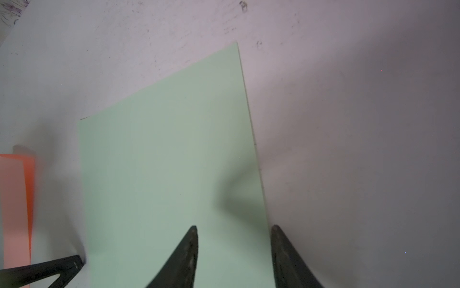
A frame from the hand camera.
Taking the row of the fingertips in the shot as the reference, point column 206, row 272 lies below it.
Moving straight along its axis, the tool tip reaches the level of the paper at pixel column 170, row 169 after 4.2 cm.
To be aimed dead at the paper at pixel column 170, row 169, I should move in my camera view up.
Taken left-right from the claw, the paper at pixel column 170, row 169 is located 4.9 cm left.
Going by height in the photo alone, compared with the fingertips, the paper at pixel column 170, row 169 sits higher.
